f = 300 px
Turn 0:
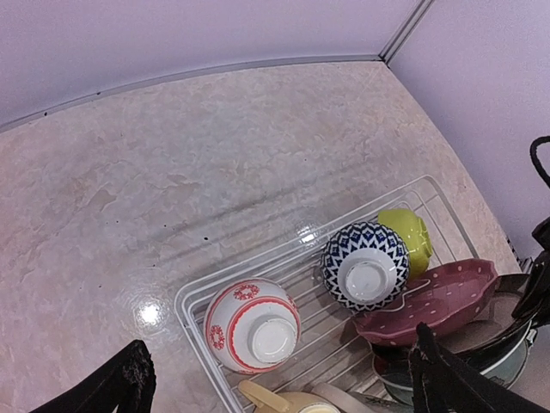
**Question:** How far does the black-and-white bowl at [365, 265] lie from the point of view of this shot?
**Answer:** Around 32.0 centimeters.

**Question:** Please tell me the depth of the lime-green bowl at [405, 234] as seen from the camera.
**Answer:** 36.7 centimeters or so.

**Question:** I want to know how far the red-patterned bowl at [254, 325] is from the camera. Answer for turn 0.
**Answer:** About 27.6 centimeters from the camera.

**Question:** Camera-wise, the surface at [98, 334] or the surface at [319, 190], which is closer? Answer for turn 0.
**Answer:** The surface at [98, 334] is nearer the lens.

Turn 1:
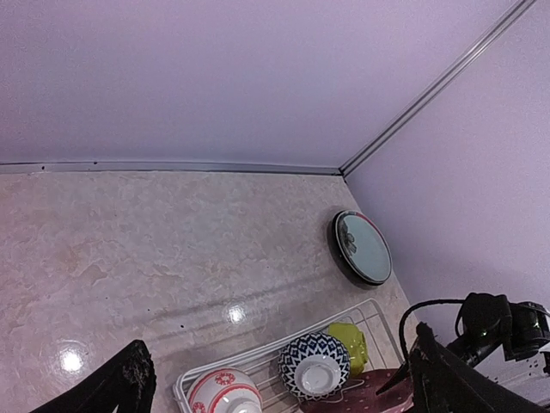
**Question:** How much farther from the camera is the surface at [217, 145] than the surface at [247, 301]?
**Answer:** The surface at [217, 145] is farther by 12.7 centimeters.

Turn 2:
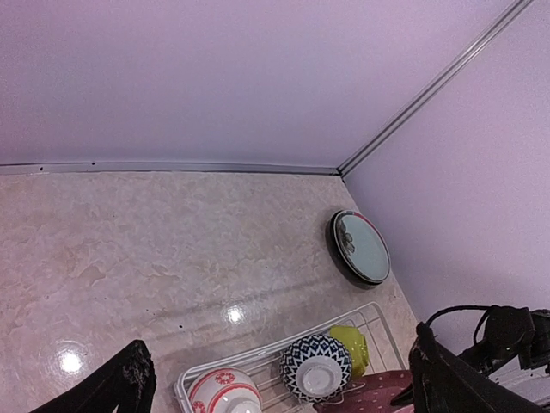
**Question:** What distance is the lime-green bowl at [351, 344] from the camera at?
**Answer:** About 45.7 centimeters.

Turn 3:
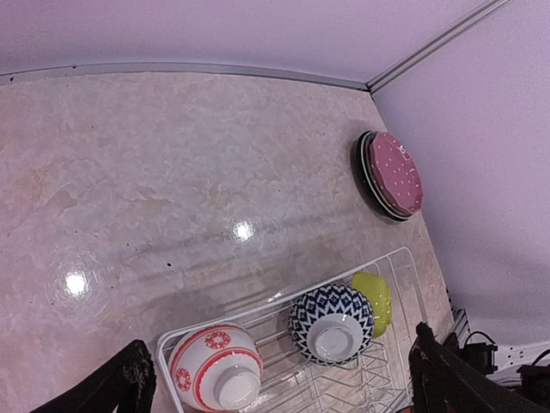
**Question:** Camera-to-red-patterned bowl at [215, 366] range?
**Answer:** It's 26.2 centimeters away.

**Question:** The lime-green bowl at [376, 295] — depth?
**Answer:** The camera is 39.1 centimeters from the lime-green bowl at [376, 295].

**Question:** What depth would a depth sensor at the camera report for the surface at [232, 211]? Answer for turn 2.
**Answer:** It's about 62.6 centimeters away.

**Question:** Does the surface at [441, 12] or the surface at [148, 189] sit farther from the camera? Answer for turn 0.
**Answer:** The surface at [441, 12] is more distant.

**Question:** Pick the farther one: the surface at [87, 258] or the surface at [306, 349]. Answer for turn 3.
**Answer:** The surface at [306, 349], by depth.

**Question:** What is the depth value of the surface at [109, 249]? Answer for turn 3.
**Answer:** About 31.9 centimeters from the camera.

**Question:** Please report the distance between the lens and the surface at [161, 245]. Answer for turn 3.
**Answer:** The depth is 35.9 centimeters.

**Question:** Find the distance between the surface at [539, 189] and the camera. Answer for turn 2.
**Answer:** I'd estimate 59.5 centimeters.

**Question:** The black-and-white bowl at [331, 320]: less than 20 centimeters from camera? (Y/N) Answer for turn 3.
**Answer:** N

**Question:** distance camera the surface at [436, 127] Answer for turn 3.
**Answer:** It's 74.2 centimeters away.

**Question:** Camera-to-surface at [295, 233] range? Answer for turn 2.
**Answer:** It's about 70.2 centimeters away.

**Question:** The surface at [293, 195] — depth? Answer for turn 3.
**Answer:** About 51.0 centimeters.

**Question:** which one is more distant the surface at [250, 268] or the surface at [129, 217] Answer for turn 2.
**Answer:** The surface at [250, 268] is more distant.

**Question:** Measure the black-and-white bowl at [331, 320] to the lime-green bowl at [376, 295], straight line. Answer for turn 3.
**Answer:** About 9.3 centimeters, straight-line.

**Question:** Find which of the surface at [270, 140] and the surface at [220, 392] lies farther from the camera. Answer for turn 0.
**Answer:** The more distant is the surface at [270, 140].

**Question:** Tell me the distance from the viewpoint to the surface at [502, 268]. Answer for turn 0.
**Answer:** About 56.5 centimeters from the camera.

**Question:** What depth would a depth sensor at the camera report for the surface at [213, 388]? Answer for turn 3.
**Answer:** It's roughly 25.5 centimeters from the lens.

